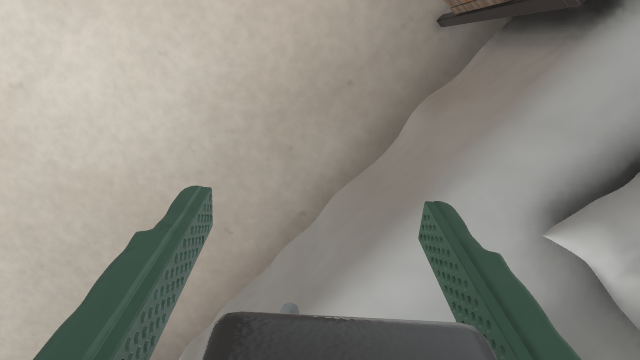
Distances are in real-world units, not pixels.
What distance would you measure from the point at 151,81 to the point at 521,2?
70.6cm

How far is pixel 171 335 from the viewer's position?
1075 mm

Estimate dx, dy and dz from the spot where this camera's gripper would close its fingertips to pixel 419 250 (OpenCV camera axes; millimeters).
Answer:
(95, 54, 242)

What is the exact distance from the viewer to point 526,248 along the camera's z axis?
15.59 inches

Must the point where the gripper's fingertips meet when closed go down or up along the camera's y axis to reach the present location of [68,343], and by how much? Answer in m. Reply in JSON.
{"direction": "down", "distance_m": 0.019}

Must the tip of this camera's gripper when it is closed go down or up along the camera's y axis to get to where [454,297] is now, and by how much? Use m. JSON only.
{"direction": "down", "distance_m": 0.022}

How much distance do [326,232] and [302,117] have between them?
362 millimetres

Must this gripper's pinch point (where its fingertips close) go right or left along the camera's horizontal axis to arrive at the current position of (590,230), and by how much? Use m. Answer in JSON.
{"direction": "right", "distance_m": 0.214}

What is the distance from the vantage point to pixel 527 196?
38.3 centimetres

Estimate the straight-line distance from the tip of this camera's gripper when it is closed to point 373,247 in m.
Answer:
0.292

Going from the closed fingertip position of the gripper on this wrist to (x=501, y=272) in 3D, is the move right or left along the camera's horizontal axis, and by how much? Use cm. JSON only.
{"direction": "right", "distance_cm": 5.2}

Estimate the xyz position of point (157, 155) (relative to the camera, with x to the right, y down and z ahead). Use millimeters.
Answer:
(-353, -53, 937)

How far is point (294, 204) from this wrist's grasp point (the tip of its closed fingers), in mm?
800

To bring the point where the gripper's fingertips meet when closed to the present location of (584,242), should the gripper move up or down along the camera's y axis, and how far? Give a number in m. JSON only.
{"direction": "down", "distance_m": 0.037}

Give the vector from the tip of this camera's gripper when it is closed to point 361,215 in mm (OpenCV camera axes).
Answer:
(54, 32, 380)

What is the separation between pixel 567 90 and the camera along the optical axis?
1.225 feet

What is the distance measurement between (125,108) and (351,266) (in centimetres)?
67.6

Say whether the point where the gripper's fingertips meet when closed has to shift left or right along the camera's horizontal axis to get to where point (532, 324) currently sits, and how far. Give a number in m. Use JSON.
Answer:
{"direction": "right", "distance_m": 0.050}

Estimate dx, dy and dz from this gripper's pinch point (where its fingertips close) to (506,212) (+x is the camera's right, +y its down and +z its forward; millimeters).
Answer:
(168, 16, 219)

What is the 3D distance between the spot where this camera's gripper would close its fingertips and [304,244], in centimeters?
51.5
